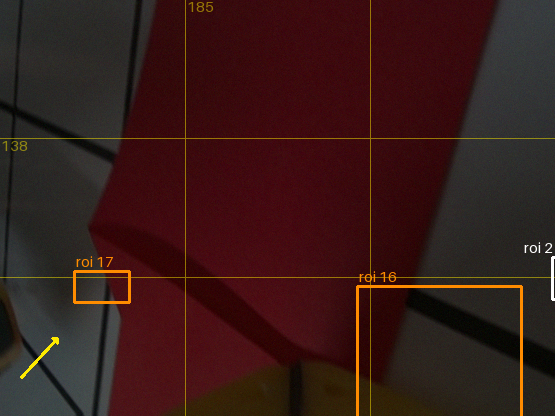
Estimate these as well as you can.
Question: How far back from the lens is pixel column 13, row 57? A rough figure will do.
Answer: 0.23 meters

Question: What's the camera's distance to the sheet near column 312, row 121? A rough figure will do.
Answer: 0.11 meters

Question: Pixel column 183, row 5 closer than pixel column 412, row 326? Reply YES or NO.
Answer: NO

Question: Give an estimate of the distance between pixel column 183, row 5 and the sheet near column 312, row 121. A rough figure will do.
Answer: 0.06 meters

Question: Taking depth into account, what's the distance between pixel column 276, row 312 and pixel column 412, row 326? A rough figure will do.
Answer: 0.03 meters

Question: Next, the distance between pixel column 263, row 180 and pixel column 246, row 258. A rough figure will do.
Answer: 0.02 meters

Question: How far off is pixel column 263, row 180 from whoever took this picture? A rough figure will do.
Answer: 0.12 meters

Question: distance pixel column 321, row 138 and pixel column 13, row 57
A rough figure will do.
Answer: 0.18 meters

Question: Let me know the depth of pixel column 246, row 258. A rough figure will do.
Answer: 0.12 meters

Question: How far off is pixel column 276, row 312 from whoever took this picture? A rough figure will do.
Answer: 0.12 meters

